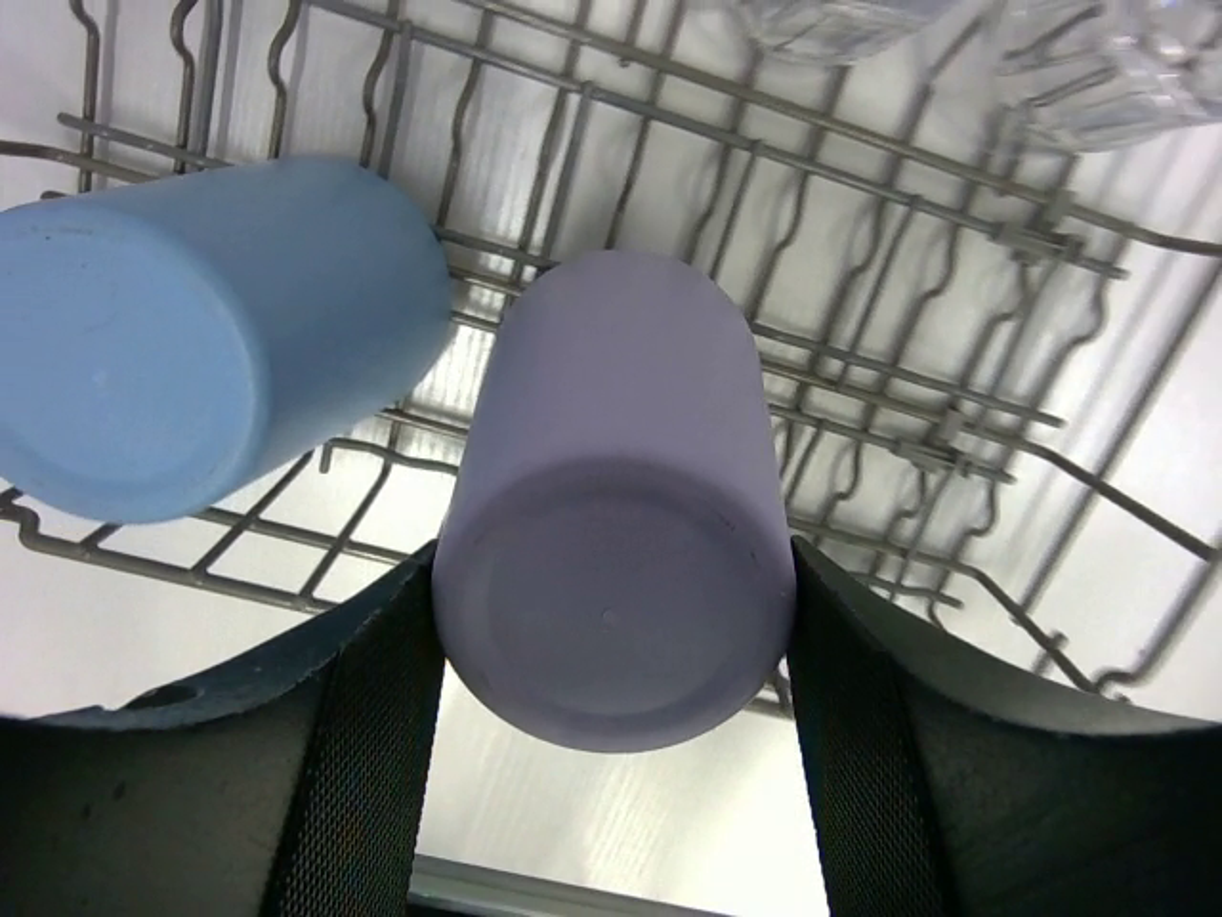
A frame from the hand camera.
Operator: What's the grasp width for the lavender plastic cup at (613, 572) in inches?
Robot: 2.1 in
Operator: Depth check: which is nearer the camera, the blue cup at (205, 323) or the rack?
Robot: The blue cup
